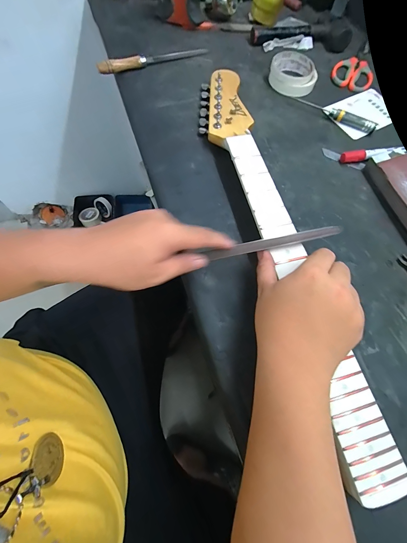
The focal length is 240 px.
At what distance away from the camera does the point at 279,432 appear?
8.19 inches

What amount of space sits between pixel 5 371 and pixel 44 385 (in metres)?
0.05

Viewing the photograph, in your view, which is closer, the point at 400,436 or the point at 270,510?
the point at 270,510

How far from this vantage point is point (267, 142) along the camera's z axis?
42.4cm

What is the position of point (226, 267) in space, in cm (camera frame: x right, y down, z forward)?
(3.3, -0.6, 33.9)

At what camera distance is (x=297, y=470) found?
19.1cm

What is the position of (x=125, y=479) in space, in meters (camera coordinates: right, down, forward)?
(-0.111, 0.296, 0.341)

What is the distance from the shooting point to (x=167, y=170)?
39.2cm

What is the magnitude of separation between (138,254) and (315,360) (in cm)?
19.2

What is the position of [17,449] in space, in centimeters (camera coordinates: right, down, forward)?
(-16.6, 15.8, 21.2)

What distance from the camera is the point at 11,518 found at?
18.1 centimetres

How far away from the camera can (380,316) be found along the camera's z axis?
316 millimetres

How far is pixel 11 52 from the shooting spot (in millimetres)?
749

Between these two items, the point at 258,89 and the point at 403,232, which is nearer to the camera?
the point at 403,232

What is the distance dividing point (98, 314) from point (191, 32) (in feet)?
2.10

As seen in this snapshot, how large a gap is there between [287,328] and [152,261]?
14.7 cm

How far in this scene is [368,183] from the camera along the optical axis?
40.2 centimetres

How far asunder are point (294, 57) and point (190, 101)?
24.0 cm

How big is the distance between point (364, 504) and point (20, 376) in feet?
1.21

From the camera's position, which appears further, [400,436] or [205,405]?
[205,405]

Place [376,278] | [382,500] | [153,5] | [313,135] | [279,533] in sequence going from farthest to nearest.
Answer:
[153,5]
[313,135]
[376,278]
[382,500]
[279,533]

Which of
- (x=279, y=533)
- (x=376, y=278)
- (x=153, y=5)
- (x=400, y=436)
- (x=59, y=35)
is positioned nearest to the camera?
(x=279, y=533)

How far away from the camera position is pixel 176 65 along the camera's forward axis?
497mm
